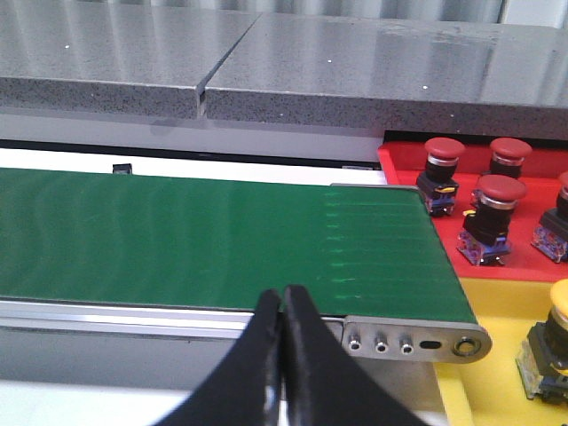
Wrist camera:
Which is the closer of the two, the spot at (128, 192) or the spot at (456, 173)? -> the spot at (128, 192)
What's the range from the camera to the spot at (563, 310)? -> approximately 24.6 cm
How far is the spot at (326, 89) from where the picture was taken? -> approximately 51.3 cm
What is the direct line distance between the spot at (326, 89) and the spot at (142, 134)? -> approximately 23.5 cm
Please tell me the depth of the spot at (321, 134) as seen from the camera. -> approximately 53.4 cm
